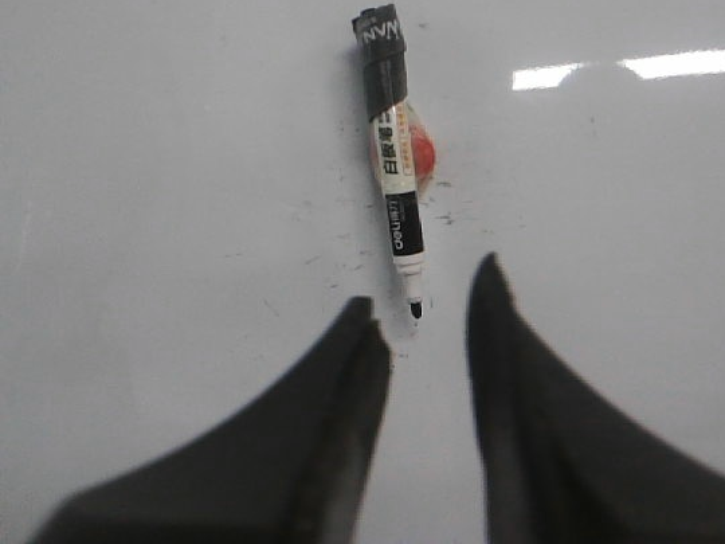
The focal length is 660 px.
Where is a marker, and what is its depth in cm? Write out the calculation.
Pixel: (377, 27)
Edges: (374, 8), (421, 281)
Span in pixels = sqrt((421 - 374)^2 + (281 - 8)^2) = 277 px
True span ≈ 12.2 cm
Depth = focal length * true span / span in pixels = 660 * 12.2 / 277 = 29.1 cm
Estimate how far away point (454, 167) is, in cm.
31.6
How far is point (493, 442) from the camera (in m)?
0.099
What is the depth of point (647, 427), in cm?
32.2
